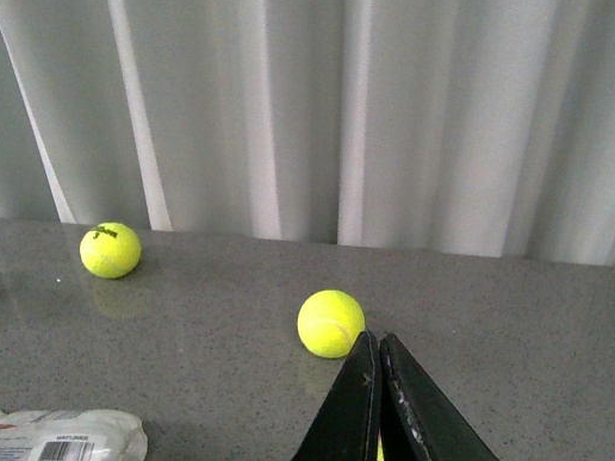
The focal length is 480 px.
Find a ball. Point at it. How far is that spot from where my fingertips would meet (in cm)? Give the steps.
Where the fingertips would meet: pixel (365, 345), depth: about 10.0 cm
Ball: pixel (109, 248), depth: about 56.3 cm
Forward = object depth - fingertip depth = 56.3 - 10.0 = 46.3 cm
Right of the fingertips: about -26.9 cm
Down from the fingertips: about -1.2 cm
Straight-line distance = sqrt(forward^2 + right^2 + down^2) = sqrt(46.3^2 + (-26.9)^2 + (-1.2)^2) = 53.6 cm
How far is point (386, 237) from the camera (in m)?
0.683
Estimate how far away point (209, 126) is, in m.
0.646
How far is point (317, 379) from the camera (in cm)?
45.9
